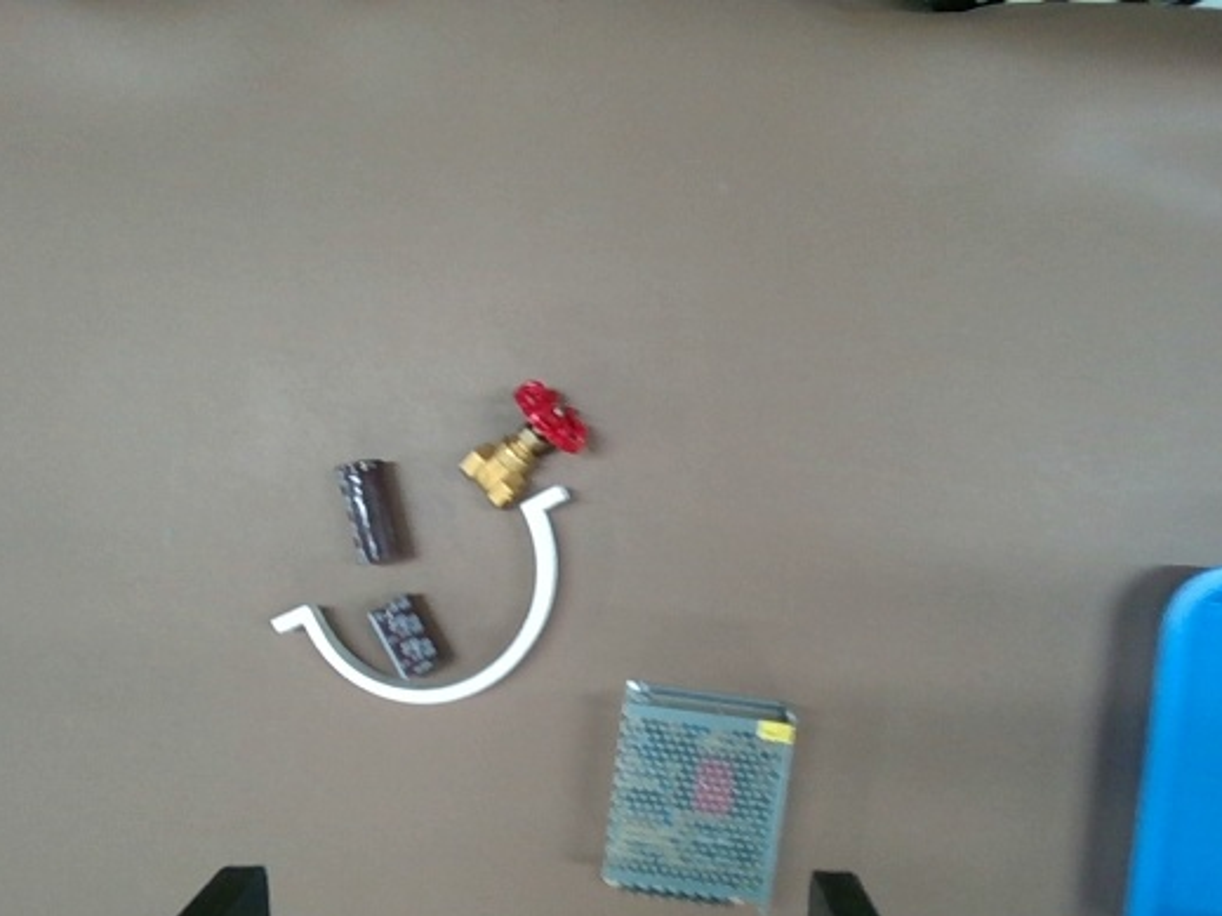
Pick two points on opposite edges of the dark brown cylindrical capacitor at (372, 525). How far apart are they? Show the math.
True size ≈ 6.2 cm
Edge pixels: (360, 462), (380, 562)
Apparent size = √((380 − 360)² + (562 − 462)²) = 102 px
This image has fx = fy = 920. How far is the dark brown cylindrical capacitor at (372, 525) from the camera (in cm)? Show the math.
Distance = focal length × true size / apparent size = 920 × 6.2 / 102 = 55.9 cm
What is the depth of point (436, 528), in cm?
57.5
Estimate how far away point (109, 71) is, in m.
0.57
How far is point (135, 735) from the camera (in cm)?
59.7
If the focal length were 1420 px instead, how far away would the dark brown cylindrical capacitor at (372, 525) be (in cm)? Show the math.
Distance = focal length × true size / apparent size = 1420 × 6.2 / 102 = 86.3 cm
